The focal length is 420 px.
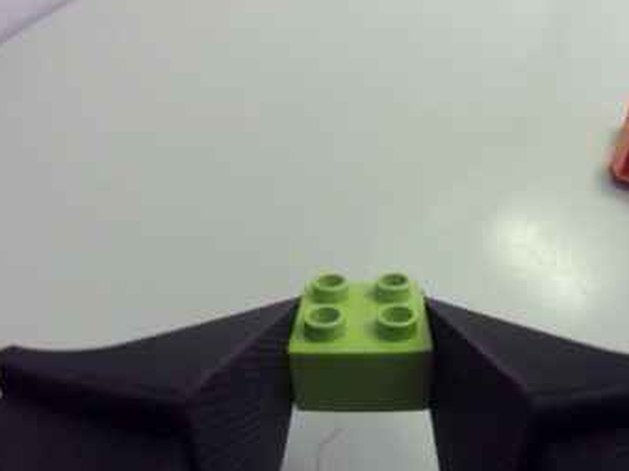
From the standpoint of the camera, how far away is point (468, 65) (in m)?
0.274

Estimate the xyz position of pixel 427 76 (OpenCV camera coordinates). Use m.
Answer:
(0.077, -0.109, 0.269)

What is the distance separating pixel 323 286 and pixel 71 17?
46.7cm

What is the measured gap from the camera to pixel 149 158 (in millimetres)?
244

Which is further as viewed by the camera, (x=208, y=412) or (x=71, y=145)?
(x=71, y=145)

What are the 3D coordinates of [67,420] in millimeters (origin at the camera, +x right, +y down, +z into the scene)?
(-31, 24, 43)

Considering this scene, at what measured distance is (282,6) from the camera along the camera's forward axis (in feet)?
1.098

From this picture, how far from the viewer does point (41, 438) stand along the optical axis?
3.9 centimetres

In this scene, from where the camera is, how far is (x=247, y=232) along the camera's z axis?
8.32 inches

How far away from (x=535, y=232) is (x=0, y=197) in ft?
1.125

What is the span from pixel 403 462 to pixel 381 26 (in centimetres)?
30.4

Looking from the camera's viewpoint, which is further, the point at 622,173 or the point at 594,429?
the point at 622,173

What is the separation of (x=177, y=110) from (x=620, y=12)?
47.1 centimetres

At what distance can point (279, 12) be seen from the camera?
329 millimetres

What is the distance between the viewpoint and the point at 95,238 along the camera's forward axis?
21.6cm

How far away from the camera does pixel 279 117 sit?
25.5 cm

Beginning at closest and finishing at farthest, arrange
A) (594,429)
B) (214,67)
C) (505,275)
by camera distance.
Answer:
(594,429) < (505,275) < (214,67)

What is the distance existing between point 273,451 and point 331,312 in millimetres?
37

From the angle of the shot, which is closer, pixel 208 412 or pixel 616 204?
pixel 208 412

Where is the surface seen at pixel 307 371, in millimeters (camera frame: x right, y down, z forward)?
(-2, 32, 95)

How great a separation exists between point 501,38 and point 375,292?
28.9 cm

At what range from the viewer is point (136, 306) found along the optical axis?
0.193 metres

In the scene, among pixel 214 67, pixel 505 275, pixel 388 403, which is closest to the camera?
pixel 388 403
